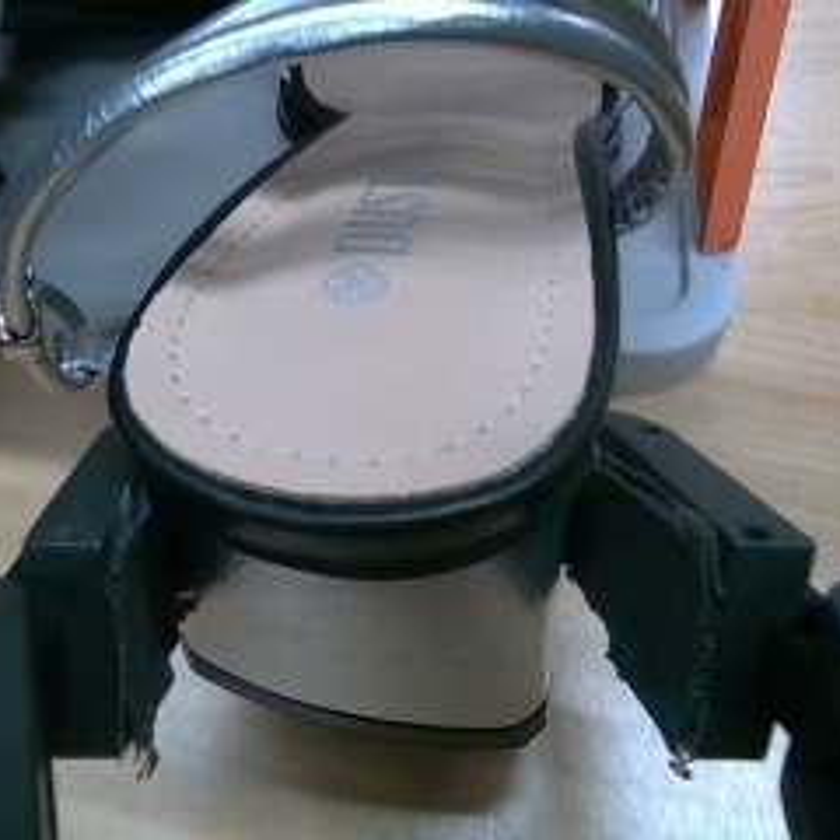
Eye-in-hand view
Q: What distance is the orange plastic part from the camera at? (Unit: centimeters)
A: Around 14.8 cm
